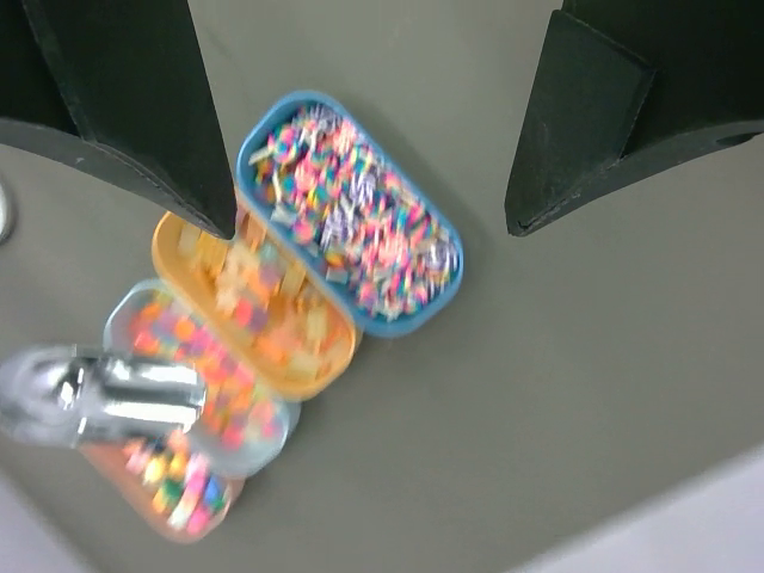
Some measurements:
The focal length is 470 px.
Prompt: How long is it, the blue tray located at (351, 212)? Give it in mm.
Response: 193 millimetres

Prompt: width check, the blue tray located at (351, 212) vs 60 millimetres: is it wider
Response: yes

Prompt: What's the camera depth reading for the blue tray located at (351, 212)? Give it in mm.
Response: 359 millimetres

